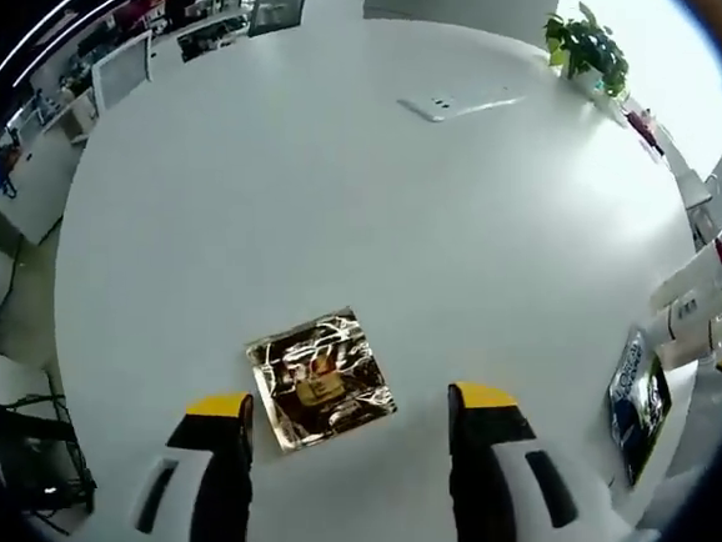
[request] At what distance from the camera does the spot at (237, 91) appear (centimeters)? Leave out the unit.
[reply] 26.5
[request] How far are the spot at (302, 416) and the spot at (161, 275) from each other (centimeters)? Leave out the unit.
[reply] 13.6
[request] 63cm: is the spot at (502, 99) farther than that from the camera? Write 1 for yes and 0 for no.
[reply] 0
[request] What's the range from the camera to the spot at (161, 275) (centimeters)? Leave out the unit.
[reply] 14.8
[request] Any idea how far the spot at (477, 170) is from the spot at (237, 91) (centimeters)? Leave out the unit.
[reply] 31.3
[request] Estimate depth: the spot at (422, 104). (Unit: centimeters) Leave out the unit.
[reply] 25.3
